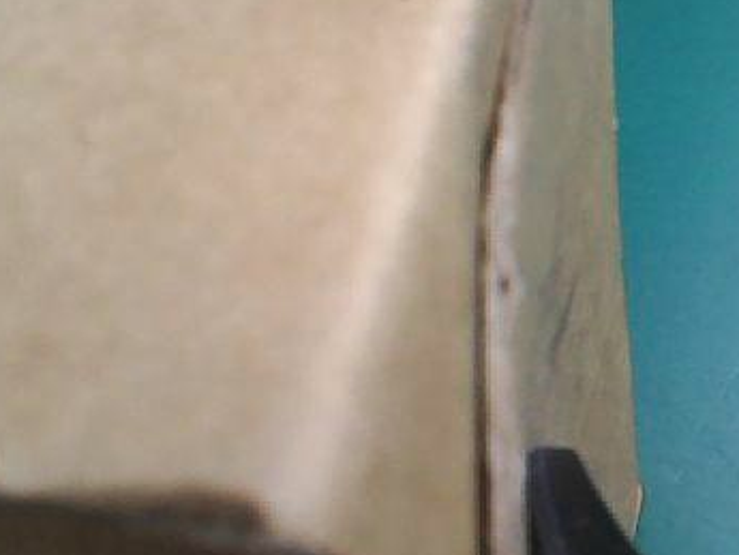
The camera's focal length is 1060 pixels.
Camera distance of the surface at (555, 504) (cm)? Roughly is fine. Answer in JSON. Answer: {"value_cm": 10}
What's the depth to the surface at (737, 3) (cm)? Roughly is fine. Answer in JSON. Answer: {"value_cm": 29}
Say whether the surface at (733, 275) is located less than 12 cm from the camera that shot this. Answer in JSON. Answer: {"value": false}
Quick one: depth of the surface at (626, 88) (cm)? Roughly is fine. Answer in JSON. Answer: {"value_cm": 29}
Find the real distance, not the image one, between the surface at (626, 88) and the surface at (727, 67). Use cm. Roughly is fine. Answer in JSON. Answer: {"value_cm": 3}
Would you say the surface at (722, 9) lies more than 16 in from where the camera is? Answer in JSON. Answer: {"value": false}
